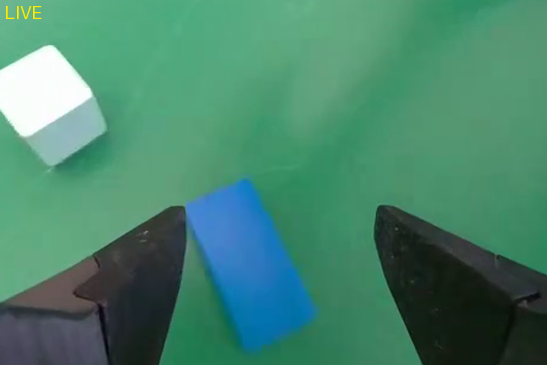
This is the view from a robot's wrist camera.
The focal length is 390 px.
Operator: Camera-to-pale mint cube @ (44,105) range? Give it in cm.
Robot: 13.6
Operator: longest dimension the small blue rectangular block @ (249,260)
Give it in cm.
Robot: 6.0
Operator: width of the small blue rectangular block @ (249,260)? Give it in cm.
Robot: 3.1
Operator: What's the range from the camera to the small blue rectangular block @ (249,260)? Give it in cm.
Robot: 14.7
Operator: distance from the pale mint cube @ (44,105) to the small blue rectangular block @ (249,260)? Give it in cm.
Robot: 9.4
